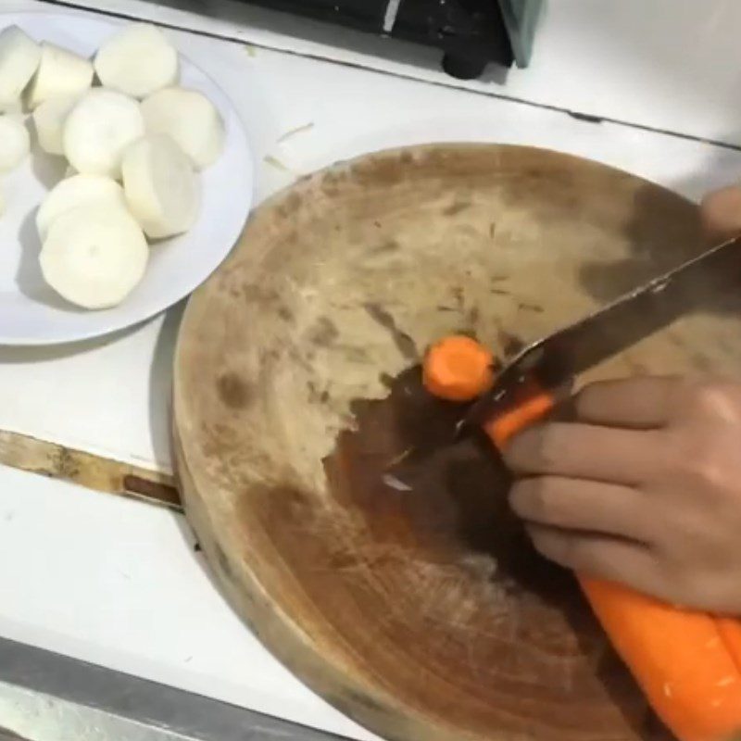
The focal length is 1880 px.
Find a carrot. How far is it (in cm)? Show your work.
Pixel: (458, 369)
Edges: (422, 372), (492, 365)
Size in pixels = sqrt((492 - 422)^2 + (372 - 365)^2) = 70 px
True size ≈ 3.0 cm
Distance from the camera = focal length * true size / size in pixels = 1880 * 3.0 / 70 = 80.6 cm
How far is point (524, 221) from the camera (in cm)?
85.9
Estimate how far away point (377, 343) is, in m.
0.827
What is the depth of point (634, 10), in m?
0.935
